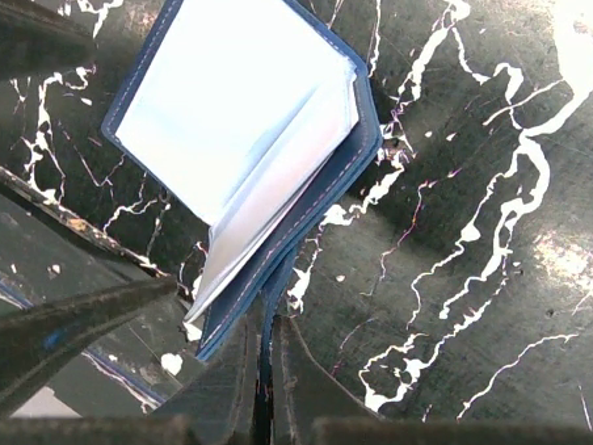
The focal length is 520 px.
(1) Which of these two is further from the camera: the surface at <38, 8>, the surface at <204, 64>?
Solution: the surface at <204, 64>
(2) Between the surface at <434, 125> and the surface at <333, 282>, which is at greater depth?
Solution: the surface at <333, 282>
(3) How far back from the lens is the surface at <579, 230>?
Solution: 7.8 inches
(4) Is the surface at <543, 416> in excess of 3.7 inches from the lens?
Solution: yep
